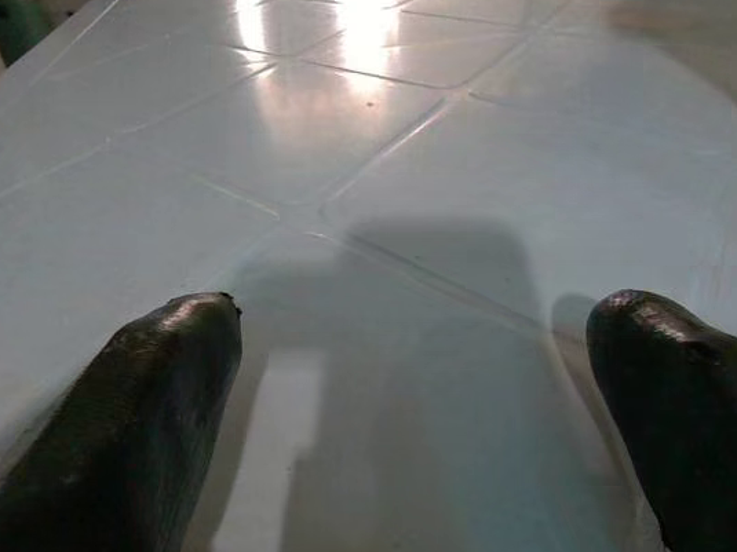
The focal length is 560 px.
In this image, is the point at (39, 372) over 12 in away from the camera? Return a boolean.
=> False
What's the difference between how far the point at (503, 43) is and how far the point at (661, 226) is from the camera?
=> 5.4 in
Which is closest to the camera between the point at (170, 315) and the point at (588, 277)?
=> The point at (170, 315)
Which of the point at (374, 530) and the point at (645, 256) is at the front, depth-wise?
=> The point at (374, 530)
